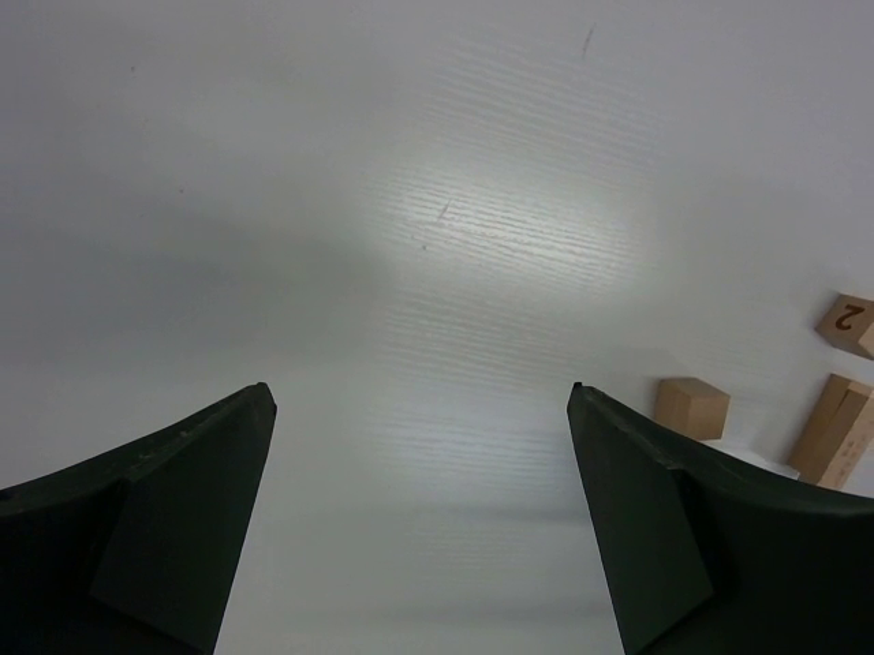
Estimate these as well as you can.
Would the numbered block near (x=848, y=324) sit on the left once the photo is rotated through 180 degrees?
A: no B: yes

B: yes

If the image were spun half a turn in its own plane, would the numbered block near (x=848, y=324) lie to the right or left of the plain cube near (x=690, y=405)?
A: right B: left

B: left

